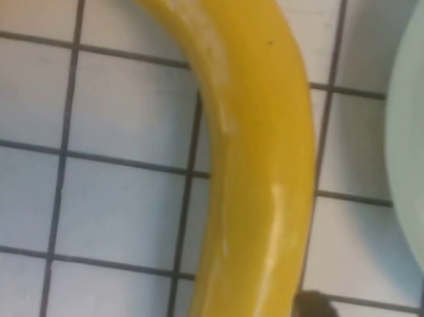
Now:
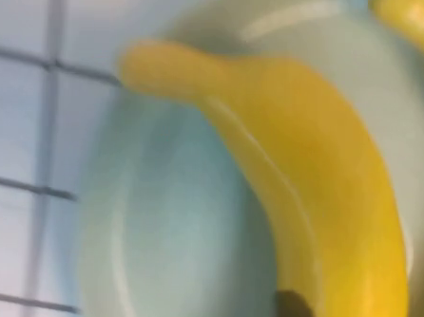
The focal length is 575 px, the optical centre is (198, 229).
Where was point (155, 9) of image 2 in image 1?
out of view
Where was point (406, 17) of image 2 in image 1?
out of view
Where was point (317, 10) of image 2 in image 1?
out of view
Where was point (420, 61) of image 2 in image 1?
out of view
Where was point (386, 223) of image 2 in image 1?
out of view
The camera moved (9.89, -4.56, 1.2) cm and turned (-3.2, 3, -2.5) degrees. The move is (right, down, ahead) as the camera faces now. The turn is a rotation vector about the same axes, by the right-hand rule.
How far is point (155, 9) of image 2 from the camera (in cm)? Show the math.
Match in image 1: out of view, so can't triangulate
Depth by eye: about 18.9 cm
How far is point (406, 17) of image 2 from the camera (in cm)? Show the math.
Match in image 1: out of view, so can't triangulate
Depth by eye: about 17.3 cm
